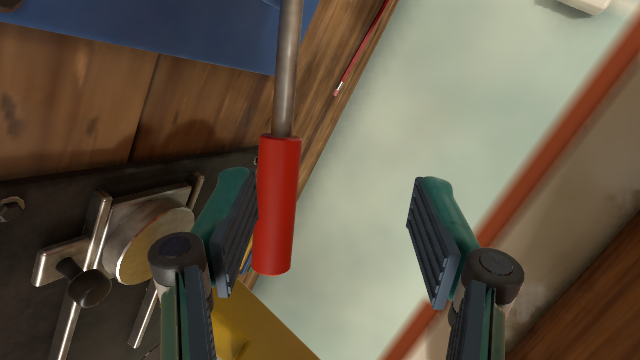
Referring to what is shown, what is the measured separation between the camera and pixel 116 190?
0.850 ft

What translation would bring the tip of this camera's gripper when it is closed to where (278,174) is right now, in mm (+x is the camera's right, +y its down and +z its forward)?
(-27, -16, 55)

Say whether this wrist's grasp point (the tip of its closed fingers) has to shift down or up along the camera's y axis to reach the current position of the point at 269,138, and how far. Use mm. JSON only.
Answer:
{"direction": "up", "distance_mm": 35}

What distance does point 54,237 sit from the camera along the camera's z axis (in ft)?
0.770

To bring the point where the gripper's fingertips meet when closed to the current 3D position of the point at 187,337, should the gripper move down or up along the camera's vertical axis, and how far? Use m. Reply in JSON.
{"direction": "down", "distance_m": 0.021}

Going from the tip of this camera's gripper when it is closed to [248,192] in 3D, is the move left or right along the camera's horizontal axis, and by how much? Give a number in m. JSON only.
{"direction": "left", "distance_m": 0.031}

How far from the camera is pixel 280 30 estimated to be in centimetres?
18.2

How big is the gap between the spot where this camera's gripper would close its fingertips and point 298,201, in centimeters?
58.3

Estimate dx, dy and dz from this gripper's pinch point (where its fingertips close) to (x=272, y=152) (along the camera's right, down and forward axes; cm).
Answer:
(-3.0, -2.7, 5.3)

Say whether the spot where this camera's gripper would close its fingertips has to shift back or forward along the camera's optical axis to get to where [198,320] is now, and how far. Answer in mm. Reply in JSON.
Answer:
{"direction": "back", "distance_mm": 56}

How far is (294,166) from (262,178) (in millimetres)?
19

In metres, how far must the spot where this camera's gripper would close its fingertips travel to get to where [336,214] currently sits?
0.555

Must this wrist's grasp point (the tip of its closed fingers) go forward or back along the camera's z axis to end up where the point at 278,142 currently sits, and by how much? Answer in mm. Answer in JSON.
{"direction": "forward", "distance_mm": 51}

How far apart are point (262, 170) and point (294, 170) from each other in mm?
17

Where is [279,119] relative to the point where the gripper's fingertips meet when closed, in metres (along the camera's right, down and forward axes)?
(-0.027, -0.045, 0.055)

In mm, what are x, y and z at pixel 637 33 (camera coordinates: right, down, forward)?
(423, -195, 474)

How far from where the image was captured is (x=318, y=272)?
725 mm

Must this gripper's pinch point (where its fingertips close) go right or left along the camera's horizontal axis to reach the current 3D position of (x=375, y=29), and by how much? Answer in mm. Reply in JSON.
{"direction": "right", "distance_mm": 82}

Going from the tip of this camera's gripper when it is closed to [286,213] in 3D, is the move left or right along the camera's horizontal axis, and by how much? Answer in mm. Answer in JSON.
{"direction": "left", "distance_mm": 24}

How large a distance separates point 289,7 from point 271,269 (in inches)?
5.53
